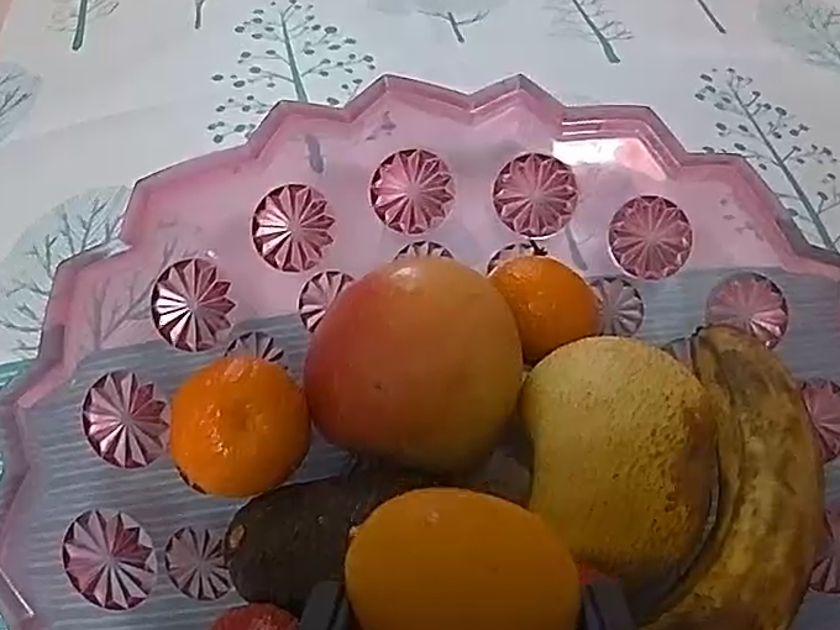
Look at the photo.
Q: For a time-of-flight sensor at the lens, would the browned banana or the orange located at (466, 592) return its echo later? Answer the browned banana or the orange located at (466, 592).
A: the browned banana
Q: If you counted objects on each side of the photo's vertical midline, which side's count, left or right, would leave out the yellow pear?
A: left
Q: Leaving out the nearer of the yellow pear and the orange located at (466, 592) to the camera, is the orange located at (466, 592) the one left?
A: no
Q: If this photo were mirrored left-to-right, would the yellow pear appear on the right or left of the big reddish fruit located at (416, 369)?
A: left
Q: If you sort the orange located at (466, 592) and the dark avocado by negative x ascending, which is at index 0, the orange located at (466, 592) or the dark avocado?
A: the orange
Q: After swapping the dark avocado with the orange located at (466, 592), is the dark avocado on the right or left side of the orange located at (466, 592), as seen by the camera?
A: right
